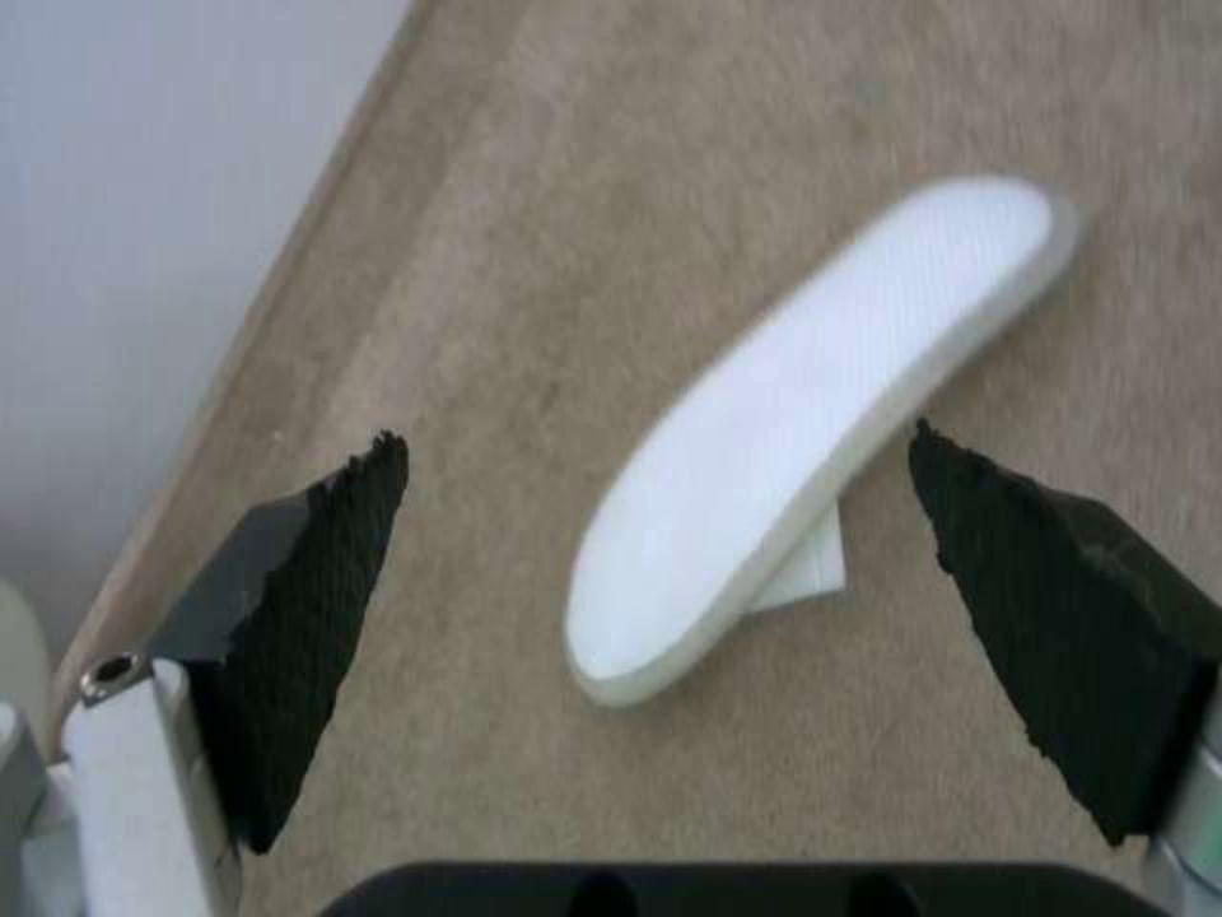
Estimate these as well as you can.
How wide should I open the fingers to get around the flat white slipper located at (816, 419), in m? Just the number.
0.081
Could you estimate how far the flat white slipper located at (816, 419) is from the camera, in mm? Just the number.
252
